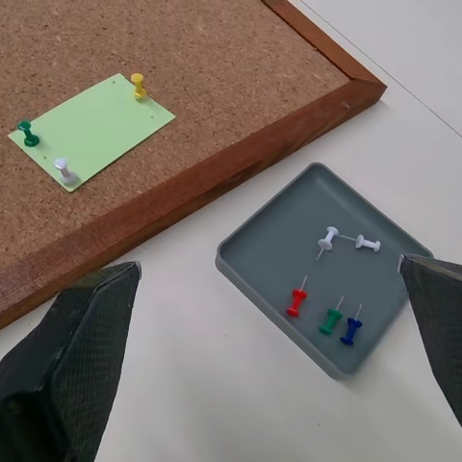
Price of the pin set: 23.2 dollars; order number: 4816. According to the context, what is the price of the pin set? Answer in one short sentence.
The pin set costs 23.2 dollars.
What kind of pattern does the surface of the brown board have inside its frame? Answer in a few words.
Fine, grainy speckles
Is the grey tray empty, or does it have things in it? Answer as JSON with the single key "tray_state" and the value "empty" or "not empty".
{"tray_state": "not empty"}
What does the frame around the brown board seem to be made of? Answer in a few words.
Reddish-brown wood
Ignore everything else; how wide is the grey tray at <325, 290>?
It measures about 91 mm.
